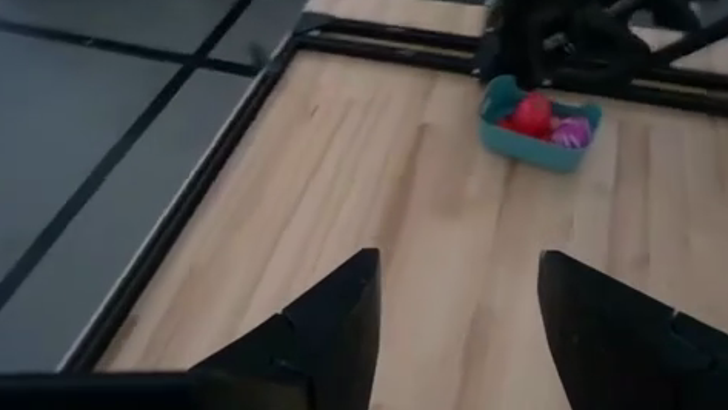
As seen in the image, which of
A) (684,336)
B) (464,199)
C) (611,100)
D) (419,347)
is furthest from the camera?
(611,100)

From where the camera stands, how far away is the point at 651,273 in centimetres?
55.5

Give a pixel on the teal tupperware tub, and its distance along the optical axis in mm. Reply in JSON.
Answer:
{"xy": [510, 141], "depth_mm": 643}

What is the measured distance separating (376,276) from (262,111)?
72.5 cm

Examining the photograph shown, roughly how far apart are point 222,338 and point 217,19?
2243mm

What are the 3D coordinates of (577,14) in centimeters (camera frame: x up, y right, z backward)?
(19.1, 21.5, -47.4)

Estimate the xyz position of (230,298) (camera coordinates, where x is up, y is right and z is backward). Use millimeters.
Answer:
(-109, -155, -607)

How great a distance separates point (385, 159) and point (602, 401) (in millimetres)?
632

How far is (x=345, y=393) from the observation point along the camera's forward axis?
0.076m

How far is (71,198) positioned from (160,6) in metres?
1.211

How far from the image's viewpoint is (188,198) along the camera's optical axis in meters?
0.686

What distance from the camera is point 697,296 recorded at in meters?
0.531

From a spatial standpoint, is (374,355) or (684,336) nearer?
(684,336)

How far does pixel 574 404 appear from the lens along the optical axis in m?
0.087

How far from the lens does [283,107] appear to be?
787mm

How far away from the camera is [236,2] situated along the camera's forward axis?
255.7 centimetres

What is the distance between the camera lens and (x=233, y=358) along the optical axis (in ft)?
0.210

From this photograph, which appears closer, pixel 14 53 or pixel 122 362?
pixel 122 362
